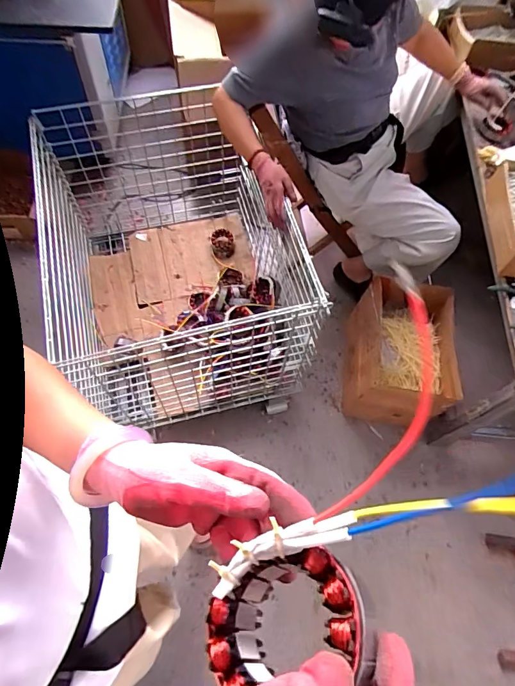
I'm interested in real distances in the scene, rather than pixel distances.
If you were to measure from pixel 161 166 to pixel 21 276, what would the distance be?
71.9 centimetres

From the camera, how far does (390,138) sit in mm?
1245

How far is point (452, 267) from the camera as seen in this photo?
5.832 ft

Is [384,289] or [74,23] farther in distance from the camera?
[384,289]

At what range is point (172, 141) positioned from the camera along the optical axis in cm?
134.8

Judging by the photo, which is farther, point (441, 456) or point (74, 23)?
point (441, 456)

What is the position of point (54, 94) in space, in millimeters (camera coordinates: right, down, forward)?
(-618, -758, 1276)

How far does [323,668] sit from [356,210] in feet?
4.14

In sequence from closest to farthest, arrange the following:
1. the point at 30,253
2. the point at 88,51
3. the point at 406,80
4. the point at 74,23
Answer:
the point at 74,23, the point at 88,51, the point at 406,80, the point at 30,253

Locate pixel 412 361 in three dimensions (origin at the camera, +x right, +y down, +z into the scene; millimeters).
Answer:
(475, 56, 1281)

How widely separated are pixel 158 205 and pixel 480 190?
3.516ft

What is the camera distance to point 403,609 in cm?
117.0

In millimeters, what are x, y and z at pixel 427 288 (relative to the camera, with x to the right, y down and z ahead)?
(554, -179, 1365)

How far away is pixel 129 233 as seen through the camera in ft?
5.15

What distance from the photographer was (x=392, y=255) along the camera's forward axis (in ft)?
4.47

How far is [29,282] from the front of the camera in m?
1.64

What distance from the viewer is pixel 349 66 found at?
3.297ft

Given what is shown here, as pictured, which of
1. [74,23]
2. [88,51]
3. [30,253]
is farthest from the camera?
[30,253]

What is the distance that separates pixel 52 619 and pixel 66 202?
4.298 feet

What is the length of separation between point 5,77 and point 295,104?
0.88 meters

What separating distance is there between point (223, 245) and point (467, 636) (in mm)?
1417

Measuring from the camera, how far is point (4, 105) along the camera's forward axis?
1.37 meters

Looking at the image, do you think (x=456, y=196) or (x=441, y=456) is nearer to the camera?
(x=441, y=456)
